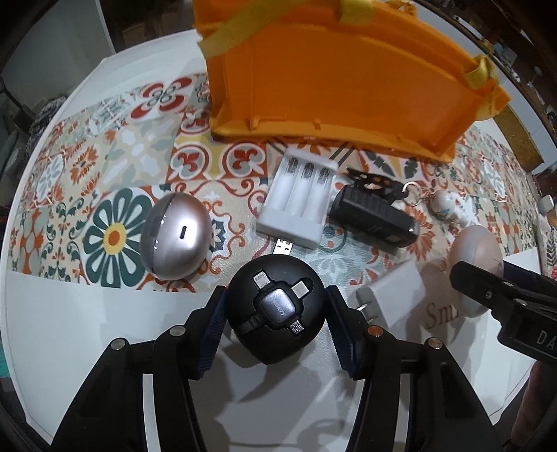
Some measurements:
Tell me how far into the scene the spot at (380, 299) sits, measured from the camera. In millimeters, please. 129mm or so.
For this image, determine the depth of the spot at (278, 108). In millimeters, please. The depth is 164mm.
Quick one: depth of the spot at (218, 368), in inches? Looks like 5.1in.
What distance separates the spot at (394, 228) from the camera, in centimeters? About 14.2cm from the camera.
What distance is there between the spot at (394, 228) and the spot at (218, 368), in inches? Straight line: 6.5in.
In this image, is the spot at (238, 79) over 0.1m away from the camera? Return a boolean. true
